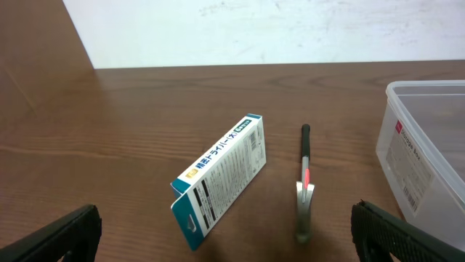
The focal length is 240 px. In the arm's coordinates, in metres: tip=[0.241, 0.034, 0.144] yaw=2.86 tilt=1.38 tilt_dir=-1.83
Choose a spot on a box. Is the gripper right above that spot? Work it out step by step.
Box: at (208, 185)
Where the gripper would land: below the picture
Gap right in the picture: about -0.032 m
Gap up in the picture: about 0.096 m
Picture right, in the arm's axes = (cos(yaw), sin(yaw)) = (cos(2.86), sin(2.86)) = (-0.961, 0.278)
Picture up, in the arm's axes = (-sin(yaw), cos(yaw)) = (-0.278, -0.961)
Move = gap right * picture right + gap up * picture up = -0.032 * (-0.961, 0.278) + 0.096 * (-0.278, -0.961) = (0.004, -0.101) m
New position = tip + move = (0.241, 0.034) + (0.004, -0.101) = (0.245, -0.067) m
Length of the move = sqrt(0.004^2 + (-0.101)^2) = 0.101 m
Lined up (within 0.02 m)? 0.101 >= 0.02, so no
